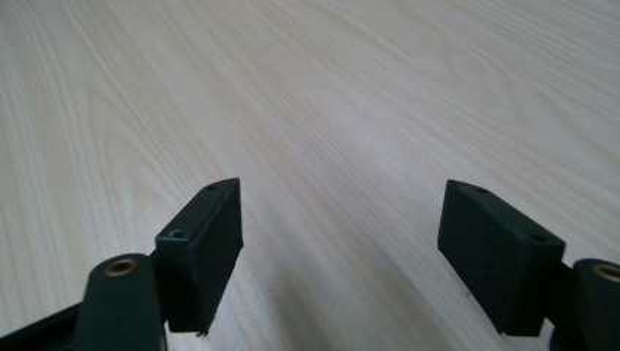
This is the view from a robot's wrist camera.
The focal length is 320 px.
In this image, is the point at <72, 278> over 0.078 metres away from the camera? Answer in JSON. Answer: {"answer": true}
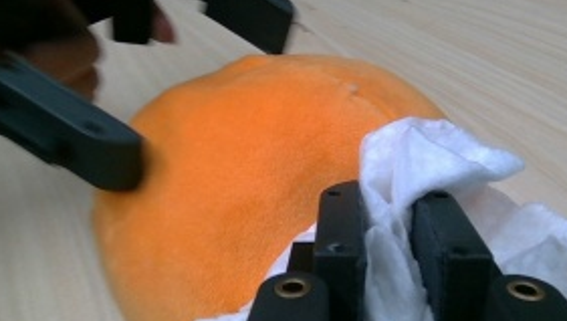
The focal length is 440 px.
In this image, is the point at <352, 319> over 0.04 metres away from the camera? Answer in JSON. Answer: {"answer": true}
